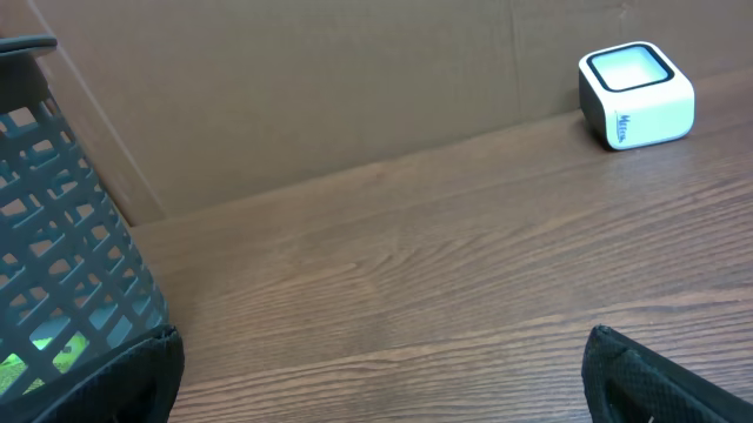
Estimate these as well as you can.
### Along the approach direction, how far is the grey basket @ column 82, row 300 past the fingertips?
151 millimetres.

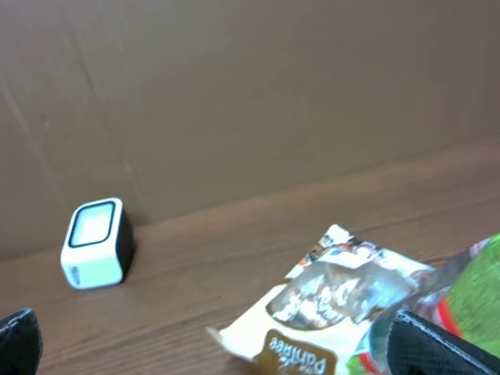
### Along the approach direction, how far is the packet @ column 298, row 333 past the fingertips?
182 millimetres.

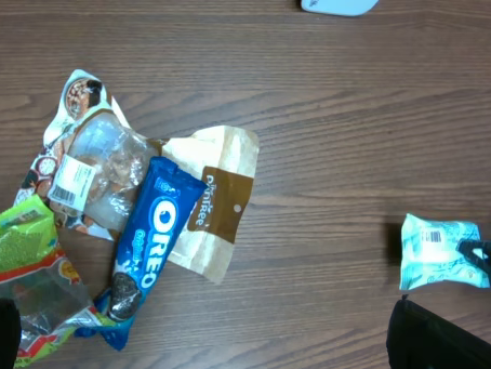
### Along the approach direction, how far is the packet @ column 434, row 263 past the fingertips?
251 millimetres.

